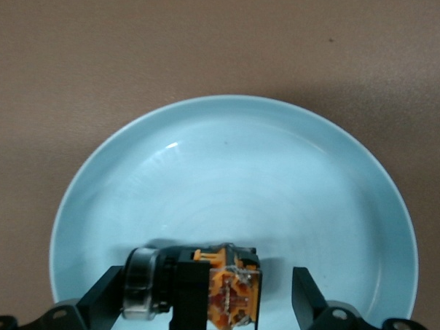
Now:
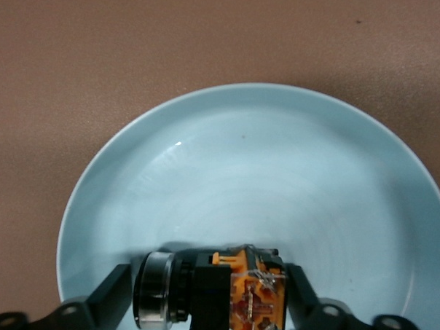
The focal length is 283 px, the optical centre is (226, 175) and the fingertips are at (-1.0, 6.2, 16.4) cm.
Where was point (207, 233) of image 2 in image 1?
[191, 231]
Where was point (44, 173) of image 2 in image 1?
[39, 174]
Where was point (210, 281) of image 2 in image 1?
[190, 276]
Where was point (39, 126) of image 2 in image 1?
[35, 130]
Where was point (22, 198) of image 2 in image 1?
[18, 197]
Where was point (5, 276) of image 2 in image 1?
out of view
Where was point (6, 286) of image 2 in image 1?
[0, 281]
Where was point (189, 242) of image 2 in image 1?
[175, 240]
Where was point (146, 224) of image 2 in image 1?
[135, 222]
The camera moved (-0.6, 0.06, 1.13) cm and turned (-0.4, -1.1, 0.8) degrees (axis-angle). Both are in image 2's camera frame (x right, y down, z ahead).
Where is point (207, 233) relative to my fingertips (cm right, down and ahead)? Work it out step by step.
Match in image 1: (191, 231)
Lens distortion: small
Corrected for the turn = (191, 231) rotated by (0.4, 1.1, -0.8) degrees = (197, 229)
Shift in x = 197 - 207 = -10 px
Pixels from centre = 197 - 226 = -29 px
Depth = (focal length × move right - pixels from centre × move ahead) / shift = (283 × (-0.6) - (-29) × 1.13) / (-10) = (-169.8 - (-32.77)) / (-10) = -137.03 / (-10) = 13.7 cm
Right of the camera = (x - centre x) × depth / focal length = (207 - 226) × 13.7 / 283 = -0.9 cm
Down from the camera = (y - centre y) × depth / focal length = (233 - 175) × 13.7 / 283 = 2.8 cm
From the fingertips = (right, down, depth) - fingertips = (-0.9, 2.8, 13.7) - (-1.0, 6.2, 16.4) = (0.1, -3.4, -2.7) cm
Between the fingers? no
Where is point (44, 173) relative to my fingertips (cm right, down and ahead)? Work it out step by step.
Match in image 1: (39, 174)
Lens distortion: small
Corrected for the turn = (39, 174) rotated by (0.4, 1.1, -0.8) degrees = (47, 175)
Shift in x = 47 - 44 = 3 px, too small to triangulate
Depth ≈ 14.9 cm
Right of the camera = (x - centre x) × depth / focal length = (44 - 226) × 14.9 / 283 = -9.6 cm
Down from the camera = (y - centre y) × depth / focal length = (173 - 175) × 14.9 / 283 = -0.1 cm
From the fingertips = (right, down, depth) - fingertips = (-9.6, -0.1, 14.9) - (-1.0, 6.2, 16.4) = (-8.6, -6.3, -1.5) cm
Between the fingers? no
